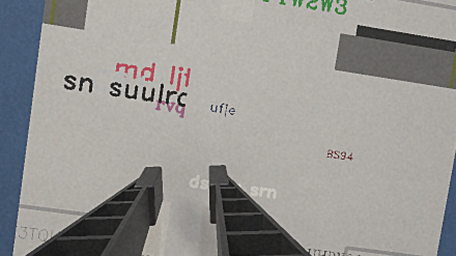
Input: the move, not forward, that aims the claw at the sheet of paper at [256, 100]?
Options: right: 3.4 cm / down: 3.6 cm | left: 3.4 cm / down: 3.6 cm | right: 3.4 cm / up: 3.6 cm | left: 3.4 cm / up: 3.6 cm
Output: right: 3.4 cm / up: 3.6 cm
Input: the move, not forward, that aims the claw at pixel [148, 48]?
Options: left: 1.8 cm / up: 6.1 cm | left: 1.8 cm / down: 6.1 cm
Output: left: 1.8 cm / up: 6.1 cm
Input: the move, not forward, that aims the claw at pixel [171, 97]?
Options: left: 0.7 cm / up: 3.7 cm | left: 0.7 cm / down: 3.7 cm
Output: left: 0.7 cm / up: 3.7 cm
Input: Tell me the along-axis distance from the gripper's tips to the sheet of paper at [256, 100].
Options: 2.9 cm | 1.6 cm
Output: 1.6 cm
